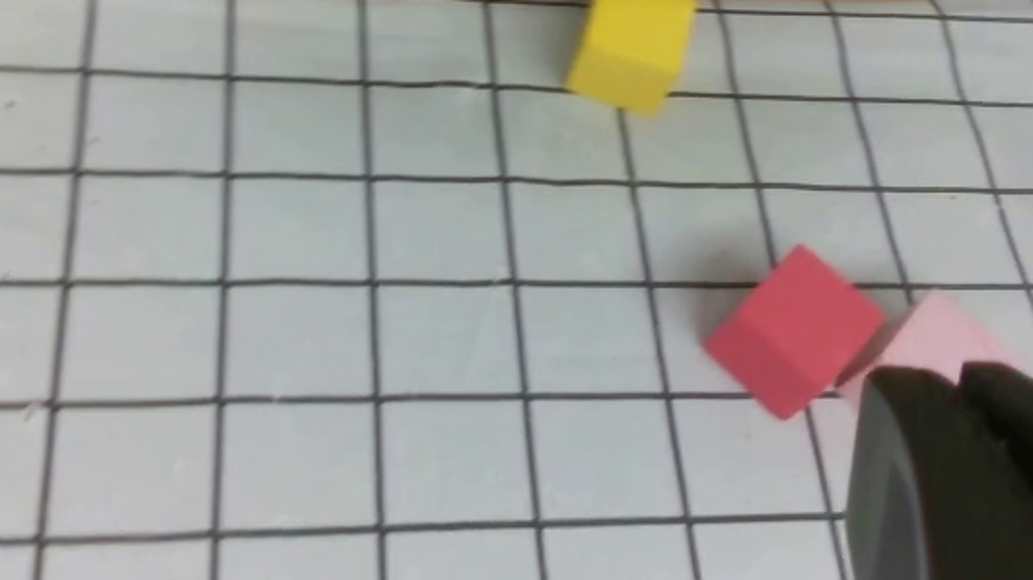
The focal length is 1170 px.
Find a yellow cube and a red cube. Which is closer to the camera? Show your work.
Yellow cube: at (641, 22), depth ≈ 42.3 cm
Red cube: at (796, 333), depth ≈ 37.0 cm
Comparison: 37.0 < 42.3
Closer: red cube
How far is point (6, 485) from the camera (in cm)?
34.1
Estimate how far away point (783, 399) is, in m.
0.384
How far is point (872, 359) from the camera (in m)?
0.381
